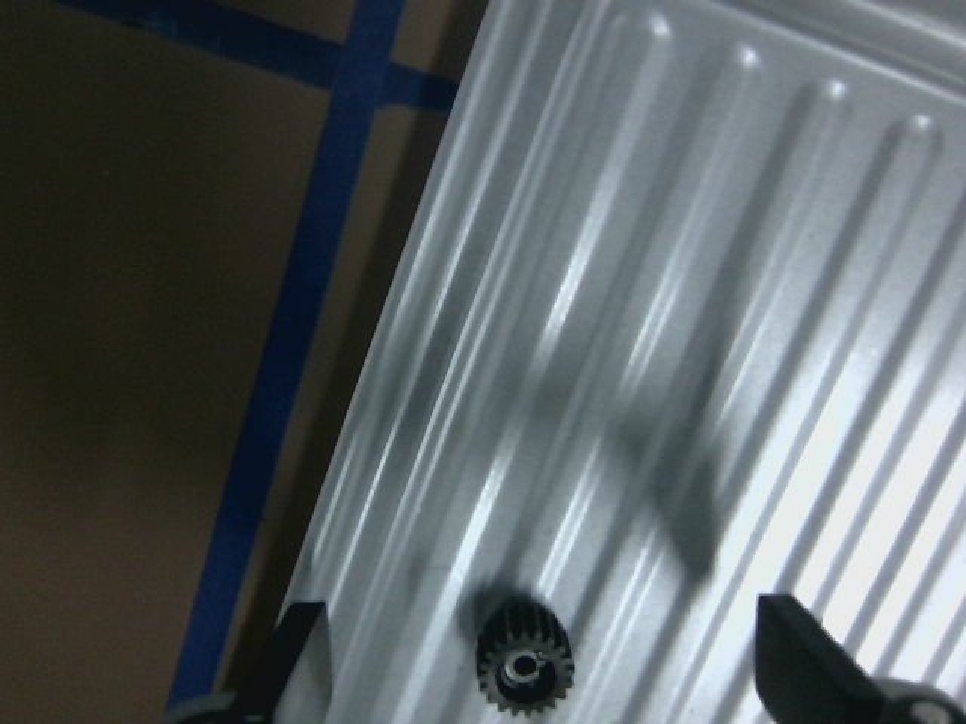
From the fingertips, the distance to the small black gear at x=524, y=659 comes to 10 millimeters.
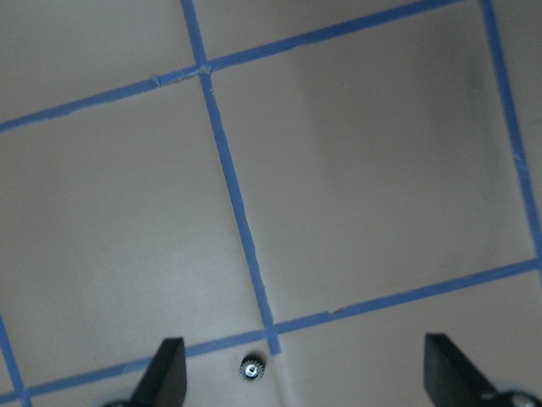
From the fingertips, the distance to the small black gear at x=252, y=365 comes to 220 millimeters.
